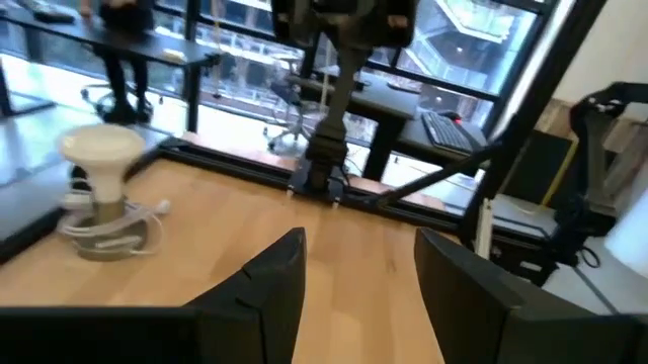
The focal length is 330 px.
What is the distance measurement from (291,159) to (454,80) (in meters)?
2.422

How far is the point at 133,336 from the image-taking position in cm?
3.7

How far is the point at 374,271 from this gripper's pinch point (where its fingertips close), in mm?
499

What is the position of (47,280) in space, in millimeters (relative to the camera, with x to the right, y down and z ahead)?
(-361, 124, 418)

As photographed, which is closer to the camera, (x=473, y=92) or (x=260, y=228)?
(x=260, y=228)

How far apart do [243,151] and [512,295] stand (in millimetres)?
884

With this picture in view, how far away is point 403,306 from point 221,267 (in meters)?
0.295

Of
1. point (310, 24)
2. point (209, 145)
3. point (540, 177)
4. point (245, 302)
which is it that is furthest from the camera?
point (540, 177)

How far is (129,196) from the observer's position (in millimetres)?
608

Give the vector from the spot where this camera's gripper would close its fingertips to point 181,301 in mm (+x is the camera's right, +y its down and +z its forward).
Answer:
(-205, 138, 328)

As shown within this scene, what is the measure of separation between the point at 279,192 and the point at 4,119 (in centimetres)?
293.2

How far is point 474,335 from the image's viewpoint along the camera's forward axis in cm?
7.1

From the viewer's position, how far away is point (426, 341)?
476 millimetres

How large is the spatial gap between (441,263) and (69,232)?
1.852 feet

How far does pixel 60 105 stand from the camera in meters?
2.894

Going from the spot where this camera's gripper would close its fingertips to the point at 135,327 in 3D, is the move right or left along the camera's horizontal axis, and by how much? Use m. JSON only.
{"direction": "left", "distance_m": 0.032}

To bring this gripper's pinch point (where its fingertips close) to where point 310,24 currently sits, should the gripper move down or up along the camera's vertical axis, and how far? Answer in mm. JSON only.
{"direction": "up", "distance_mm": 242}

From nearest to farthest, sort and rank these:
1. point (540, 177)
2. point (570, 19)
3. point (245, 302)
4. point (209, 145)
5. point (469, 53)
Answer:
point (245, 302)
point (570, 19)
point (209, 145)
point (469, 53)
point (540, 177)

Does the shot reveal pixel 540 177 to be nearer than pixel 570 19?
No

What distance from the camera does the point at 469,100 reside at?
9.467ft

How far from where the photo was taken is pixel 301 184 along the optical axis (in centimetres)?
79.2

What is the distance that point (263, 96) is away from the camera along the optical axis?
3130mm

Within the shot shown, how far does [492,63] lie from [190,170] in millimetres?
2826

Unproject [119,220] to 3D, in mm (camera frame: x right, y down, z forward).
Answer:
(-321, 56, 505)

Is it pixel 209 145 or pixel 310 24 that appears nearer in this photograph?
pixel 310 24

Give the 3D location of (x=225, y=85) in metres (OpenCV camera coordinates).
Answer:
(-0.967, -0.949, 3.112)

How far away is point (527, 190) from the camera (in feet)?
10.617
